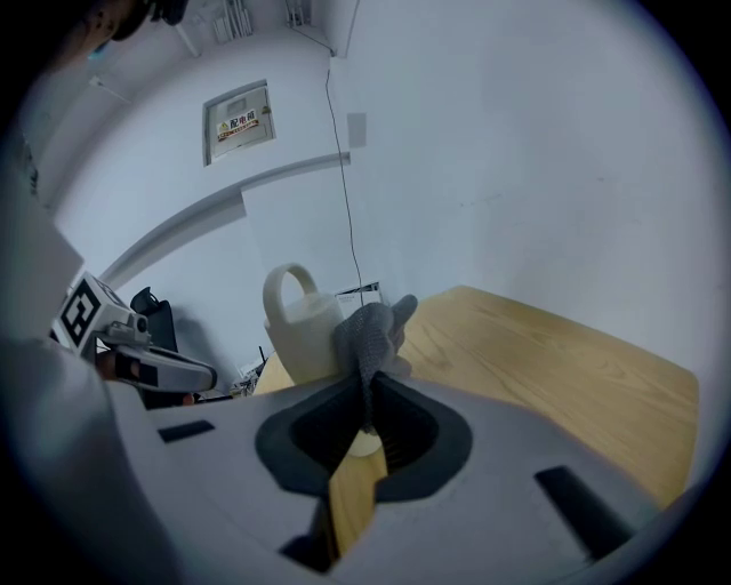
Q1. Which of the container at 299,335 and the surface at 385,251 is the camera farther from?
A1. surface at 385,251

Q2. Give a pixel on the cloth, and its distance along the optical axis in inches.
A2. 372,329, 4.2 inches

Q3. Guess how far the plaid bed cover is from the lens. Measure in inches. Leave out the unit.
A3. Not in frame

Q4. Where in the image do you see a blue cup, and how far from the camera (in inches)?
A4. Not in this picture

